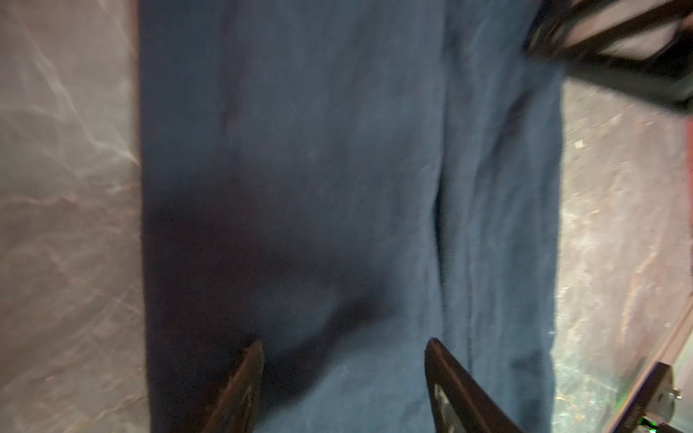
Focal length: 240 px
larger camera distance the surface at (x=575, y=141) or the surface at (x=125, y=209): the surface at (x=575, y=141)
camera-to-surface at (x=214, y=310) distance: 9.5cm
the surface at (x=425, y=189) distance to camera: 11.6cm
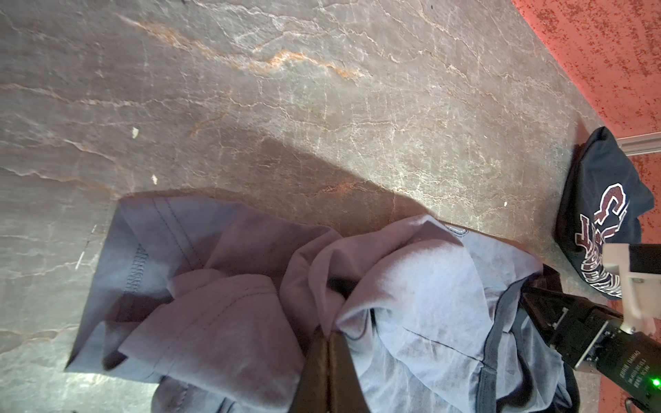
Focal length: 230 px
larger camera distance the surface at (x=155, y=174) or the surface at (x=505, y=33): the surface at (x=505, y=33)
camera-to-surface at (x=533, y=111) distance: 38.0cm
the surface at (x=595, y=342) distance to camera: 24.9cm
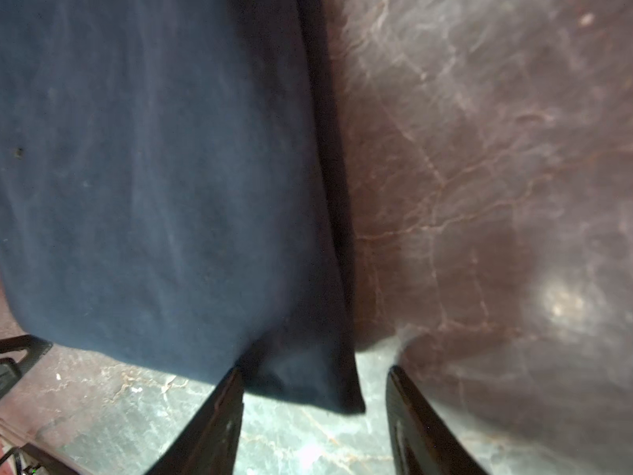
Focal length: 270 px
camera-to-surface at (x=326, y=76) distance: 8.0cm
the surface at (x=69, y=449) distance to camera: 31.4cm
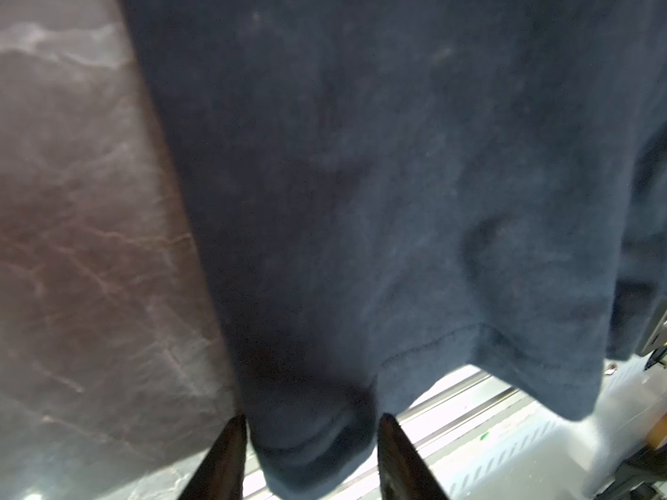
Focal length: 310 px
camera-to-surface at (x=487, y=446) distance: 20.1cm
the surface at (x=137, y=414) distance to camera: 7.7cm
